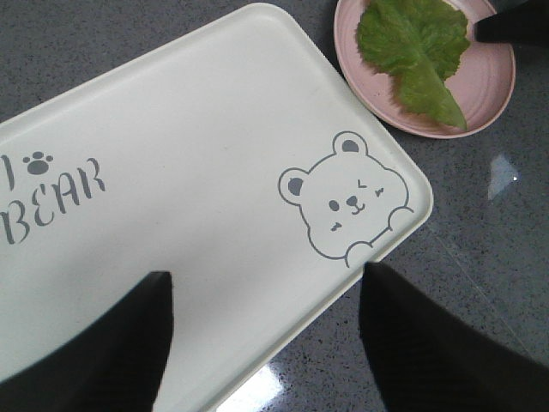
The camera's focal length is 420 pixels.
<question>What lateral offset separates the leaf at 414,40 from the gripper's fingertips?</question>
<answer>right: 15.9cm</answer>
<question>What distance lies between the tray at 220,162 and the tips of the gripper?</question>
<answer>25.6cm</answer>
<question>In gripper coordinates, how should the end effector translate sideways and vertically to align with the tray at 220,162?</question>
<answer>left: 3.5cm and down: 4.3cm</answer>
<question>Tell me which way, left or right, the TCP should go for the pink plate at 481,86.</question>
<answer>right</answer>
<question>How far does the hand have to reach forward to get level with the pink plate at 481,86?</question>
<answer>36.2cm</answer>
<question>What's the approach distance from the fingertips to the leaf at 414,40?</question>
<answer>36.0cm</answer>
